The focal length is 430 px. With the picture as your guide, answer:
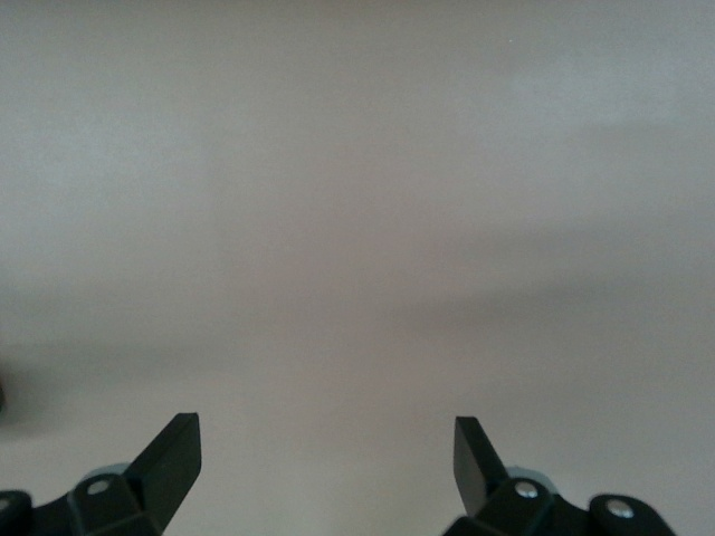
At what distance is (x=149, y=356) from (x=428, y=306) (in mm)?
352

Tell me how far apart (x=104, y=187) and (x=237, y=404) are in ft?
1.00

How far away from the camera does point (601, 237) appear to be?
533mm

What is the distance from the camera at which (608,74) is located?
491 mm

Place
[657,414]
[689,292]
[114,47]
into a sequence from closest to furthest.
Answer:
[114,47], [689,292], [657,414]

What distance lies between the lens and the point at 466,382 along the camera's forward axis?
0.56 m

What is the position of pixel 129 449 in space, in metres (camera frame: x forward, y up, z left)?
(0.559, -0.235, 0.302)

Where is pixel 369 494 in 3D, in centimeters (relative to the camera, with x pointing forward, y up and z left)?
(59.4, -31.0, -1.2)

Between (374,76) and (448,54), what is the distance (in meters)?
0.09

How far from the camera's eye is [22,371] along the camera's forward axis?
0.53 metres

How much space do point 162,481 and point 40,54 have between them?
523 millimetres

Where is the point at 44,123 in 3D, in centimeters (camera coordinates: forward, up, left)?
(46.8, 16.0, 34.6)

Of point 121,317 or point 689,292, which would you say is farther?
point 689,292

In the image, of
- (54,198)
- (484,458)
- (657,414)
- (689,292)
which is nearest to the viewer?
(484,458)

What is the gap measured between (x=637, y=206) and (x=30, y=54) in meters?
0.71

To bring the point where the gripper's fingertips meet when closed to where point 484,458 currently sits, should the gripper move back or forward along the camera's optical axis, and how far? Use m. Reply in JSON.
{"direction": "back", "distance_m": 0.045}

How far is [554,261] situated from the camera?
536 millimetres

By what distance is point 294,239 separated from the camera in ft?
1.68

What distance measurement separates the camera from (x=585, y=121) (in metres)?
0.50

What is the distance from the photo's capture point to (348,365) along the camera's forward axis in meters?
0.55

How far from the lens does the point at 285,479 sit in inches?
22.88

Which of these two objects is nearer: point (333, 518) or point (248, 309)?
point (248, 309)

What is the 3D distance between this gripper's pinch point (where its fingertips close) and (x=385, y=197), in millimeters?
375

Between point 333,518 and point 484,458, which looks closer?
point 484,458

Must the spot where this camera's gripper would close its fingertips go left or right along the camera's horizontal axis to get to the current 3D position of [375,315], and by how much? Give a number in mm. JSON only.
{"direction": "right", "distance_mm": 30}

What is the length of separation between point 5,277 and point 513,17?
2.143 feet

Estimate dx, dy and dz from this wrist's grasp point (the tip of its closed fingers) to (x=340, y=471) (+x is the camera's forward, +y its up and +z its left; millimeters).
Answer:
(420, -214, 17)
